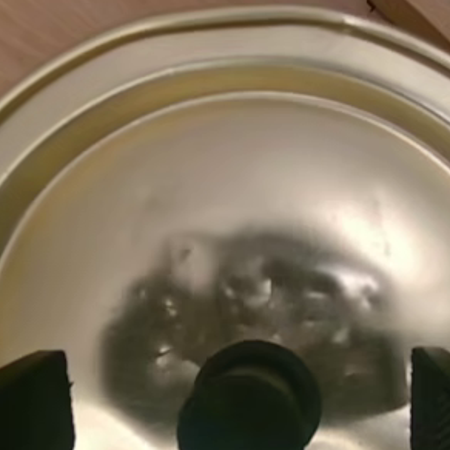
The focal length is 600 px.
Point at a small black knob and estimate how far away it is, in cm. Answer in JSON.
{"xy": [250, 416], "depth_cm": 10.8}
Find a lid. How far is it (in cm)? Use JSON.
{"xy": [298, 179], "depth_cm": 13.5}
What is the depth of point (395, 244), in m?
0.135
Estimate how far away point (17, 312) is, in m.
0.139
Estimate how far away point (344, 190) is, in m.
0.135
